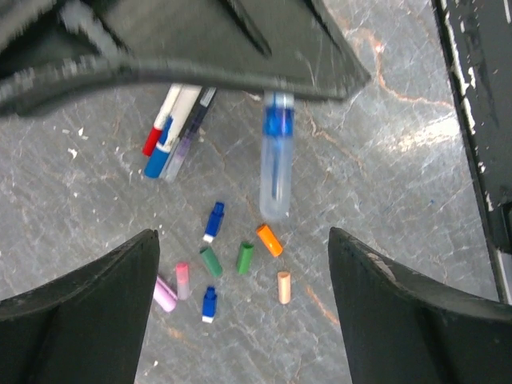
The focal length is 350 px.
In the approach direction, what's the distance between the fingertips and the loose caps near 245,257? 8.8 cm.
